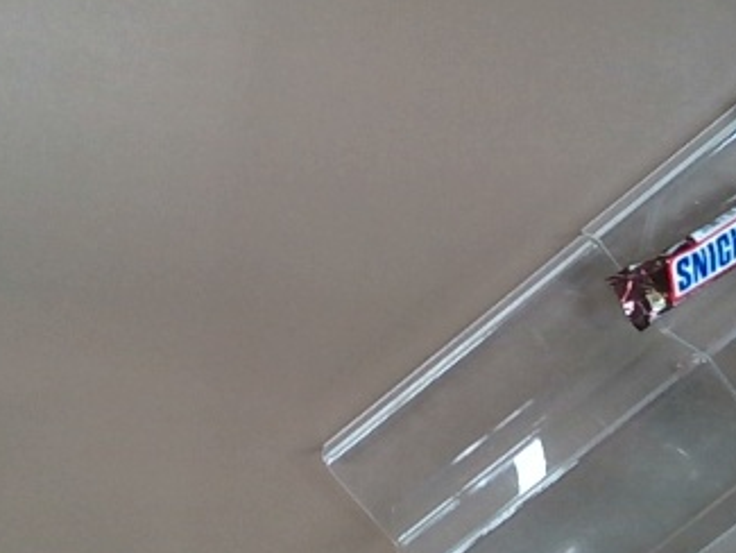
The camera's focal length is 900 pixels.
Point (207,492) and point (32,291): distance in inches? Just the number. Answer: 7.1
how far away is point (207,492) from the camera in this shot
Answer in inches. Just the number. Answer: 24.5
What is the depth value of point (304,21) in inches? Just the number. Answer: 22.8
